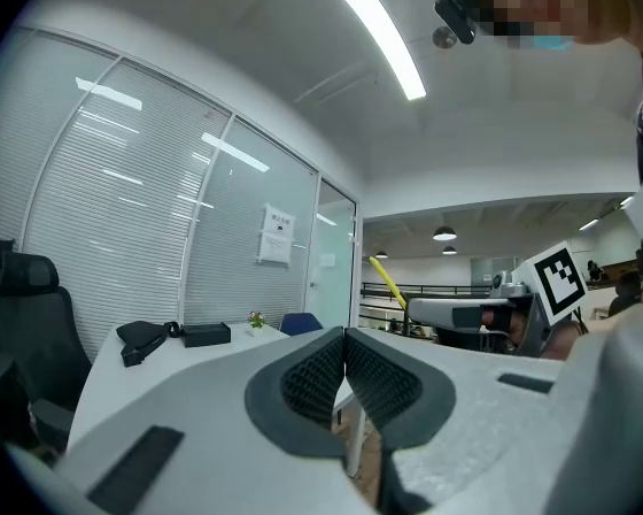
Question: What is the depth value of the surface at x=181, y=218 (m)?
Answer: about 0.93 metres

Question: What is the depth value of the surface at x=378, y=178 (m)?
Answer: about 2.49 metres

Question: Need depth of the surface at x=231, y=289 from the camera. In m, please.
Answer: about 1.19 metres

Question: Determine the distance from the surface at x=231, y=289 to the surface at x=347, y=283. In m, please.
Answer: about 1.53 metres

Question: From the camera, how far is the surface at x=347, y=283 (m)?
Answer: about 2.33 metres

